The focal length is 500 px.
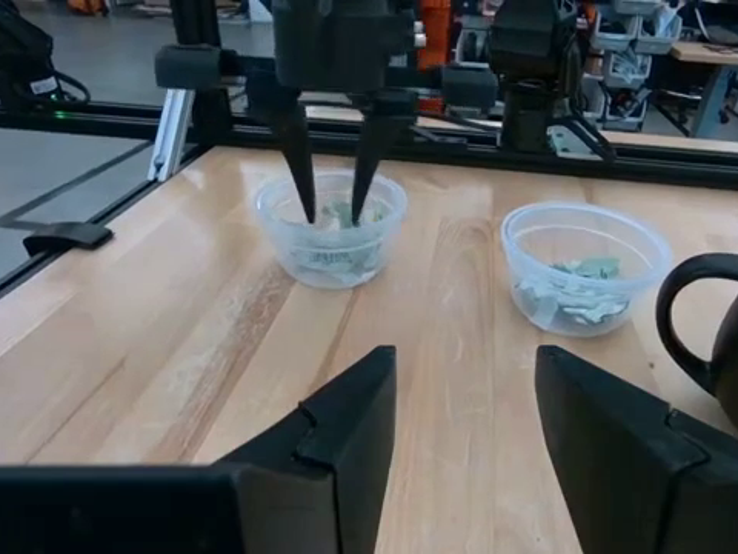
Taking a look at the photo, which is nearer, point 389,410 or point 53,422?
point 389,410

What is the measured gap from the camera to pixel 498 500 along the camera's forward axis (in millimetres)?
214

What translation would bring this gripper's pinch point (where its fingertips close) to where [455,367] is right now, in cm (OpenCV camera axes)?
(3.0, 3.3, 17.7)

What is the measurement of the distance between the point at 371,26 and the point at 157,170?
14.69 inches

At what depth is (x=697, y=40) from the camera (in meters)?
1.819

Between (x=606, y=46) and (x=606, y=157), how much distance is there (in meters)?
1.523

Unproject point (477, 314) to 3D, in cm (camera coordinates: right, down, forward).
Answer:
(7.3, 2.5, 32.6)

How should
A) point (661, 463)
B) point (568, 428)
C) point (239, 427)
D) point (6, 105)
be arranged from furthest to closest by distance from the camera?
point (6, 105) > point (239, 427) > point (568, 428) > point (661, 463)

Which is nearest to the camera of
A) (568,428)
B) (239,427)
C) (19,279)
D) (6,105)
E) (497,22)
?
(568,428)

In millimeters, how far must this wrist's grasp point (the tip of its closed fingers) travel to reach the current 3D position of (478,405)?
166

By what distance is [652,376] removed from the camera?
0.897 feet

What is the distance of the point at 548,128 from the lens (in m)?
0.521

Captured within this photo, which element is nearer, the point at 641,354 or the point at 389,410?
the point at 389,410

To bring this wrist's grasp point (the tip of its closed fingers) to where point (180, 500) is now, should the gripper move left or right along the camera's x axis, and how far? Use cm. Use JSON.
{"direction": "left", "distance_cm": 3.4}

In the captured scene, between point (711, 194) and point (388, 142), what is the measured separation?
39.6cm

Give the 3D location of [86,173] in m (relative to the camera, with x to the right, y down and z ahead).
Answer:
(-1.433, -0.531, 2.681)

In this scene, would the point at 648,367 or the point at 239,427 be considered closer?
the point at 239,427

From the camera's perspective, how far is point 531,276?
11.75 inches

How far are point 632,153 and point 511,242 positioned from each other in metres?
0.339

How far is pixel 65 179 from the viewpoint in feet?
8.676

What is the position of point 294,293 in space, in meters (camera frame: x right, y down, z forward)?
(-0.050, 0.011, 0.349)

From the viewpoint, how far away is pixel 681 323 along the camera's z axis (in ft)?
1.027

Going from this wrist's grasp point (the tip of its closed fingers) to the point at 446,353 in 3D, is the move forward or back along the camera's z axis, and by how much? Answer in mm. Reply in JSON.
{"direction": "forward", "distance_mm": 188}

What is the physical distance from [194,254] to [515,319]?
9.65 inches

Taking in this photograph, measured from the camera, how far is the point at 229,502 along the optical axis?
3.6cm

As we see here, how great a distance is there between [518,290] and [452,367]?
0.075m

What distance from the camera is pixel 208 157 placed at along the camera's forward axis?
56.9 centimetres
